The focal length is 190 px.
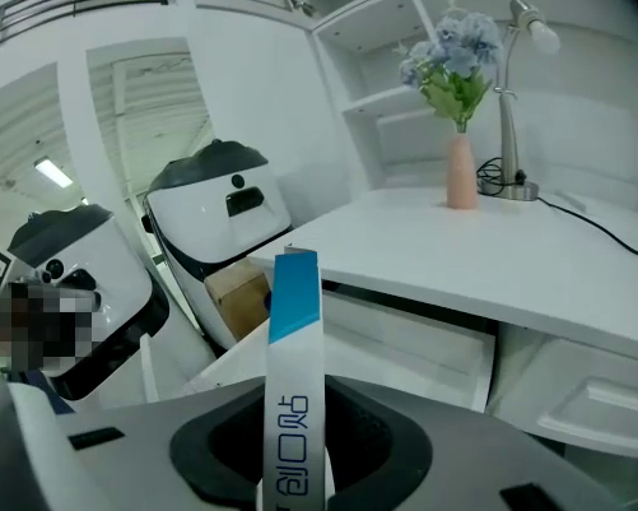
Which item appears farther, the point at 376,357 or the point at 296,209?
the point at 296,209

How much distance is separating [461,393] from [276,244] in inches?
14.76

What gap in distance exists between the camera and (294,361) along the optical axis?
0.241 feet

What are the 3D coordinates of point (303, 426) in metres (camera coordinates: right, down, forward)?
(-0.005, 0.068, 0.059)

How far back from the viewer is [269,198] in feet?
2.513

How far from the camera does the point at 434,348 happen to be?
0.245 metres

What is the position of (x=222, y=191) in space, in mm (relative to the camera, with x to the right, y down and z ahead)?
(-330, -229, 611)

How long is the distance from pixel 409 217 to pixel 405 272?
17.9cm

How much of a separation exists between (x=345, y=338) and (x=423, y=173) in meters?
0.563

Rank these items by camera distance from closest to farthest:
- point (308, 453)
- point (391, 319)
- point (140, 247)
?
1. point (308, 453)
2. point (391, 319)
3. point (140, 247)

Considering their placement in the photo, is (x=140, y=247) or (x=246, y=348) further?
(x=140, y=247)

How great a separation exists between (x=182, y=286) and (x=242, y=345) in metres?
0.645

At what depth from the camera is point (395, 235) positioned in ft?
0.834

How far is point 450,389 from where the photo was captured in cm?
20.8

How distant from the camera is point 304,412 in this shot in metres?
0.062

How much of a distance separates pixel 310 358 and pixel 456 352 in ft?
0.863

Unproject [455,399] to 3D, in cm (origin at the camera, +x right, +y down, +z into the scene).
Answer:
(19.4, 19.0, 19.2)

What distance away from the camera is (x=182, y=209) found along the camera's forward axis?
557 mm

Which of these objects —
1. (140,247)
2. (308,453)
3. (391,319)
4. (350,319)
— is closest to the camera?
(308,453)

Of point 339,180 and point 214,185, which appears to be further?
point 339,180

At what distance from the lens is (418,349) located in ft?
0.875

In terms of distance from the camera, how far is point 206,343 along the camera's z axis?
0.733 m

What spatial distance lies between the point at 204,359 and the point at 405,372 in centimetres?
77.4
